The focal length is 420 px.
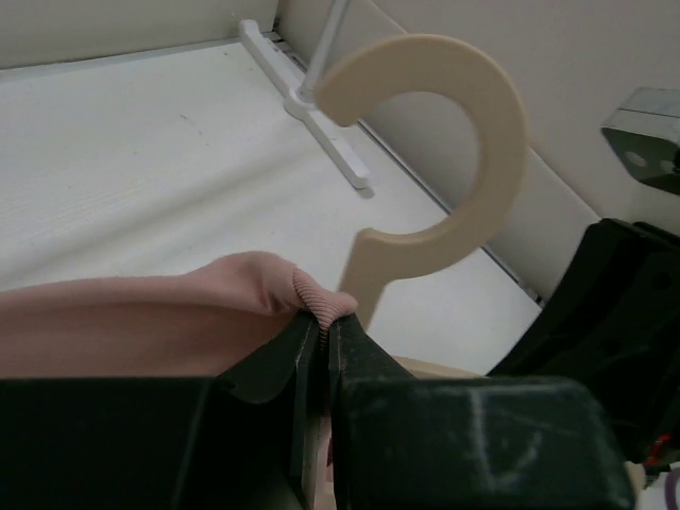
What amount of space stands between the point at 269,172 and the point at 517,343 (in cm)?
44.1

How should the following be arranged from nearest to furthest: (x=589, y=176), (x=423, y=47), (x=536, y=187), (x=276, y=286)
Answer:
(x=423, y=47) < (x=276, y=286) < (x=589, y=176) < (x=536, y=187)

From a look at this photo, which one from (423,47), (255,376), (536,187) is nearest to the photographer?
(255,376)

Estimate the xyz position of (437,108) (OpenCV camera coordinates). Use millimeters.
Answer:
(153, -248, 674)

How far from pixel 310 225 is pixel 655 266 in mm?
421

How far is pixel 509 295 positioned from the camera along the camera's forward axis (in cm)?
64.6

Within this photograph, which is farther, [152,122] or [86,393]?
[152,122]

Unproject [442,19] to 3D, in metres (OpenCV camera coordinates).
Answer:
(0.147, -0.356, 0.607)

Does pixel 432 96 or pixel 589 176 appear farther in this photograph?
pixel 432 96

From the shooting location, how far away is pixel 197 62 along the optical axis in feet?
2.068

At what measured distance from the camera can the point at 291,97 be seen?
25.30 inches

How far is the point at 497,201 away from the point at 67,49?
626 millimetres

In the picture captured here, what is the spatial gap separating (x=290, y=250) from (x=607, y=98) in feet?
1.471

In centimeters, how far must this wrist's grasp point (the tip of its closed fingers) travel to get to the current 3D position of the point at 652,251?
14.9

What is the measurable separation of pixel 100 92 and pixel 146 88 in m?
0.058

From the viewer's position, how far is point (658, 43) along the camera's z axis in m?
0.473

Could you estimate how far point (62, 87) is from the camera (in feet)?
1.654

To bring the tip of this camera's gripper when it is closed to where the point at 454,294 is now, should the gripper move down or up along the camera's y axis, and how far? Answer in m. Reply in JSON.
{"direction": "down", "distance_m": 0.032}

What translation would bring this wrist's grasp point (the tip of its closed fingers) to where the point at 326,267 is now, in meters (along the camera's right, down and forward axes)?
(-0.015, -0.008, 0.380)

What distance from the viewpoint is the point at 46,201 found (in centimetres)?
42.3

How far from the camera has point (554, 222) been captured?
64.2 centimetres

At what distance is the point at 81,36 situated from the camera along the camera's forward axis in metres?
0.540

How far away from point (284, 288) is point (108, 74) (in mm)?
559

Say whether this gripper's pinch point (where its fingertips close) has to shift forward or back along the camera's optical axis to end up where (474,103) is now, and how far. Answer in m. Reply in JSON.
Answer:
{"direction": "back", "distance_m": 0.018}

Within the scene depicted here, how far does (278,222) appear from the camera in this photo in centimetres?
53.5

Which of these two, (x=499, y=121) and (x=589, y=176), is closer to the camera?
(x=499, y=121)

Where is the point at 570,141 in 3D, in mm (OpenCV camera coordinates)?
(318, -167, 578)
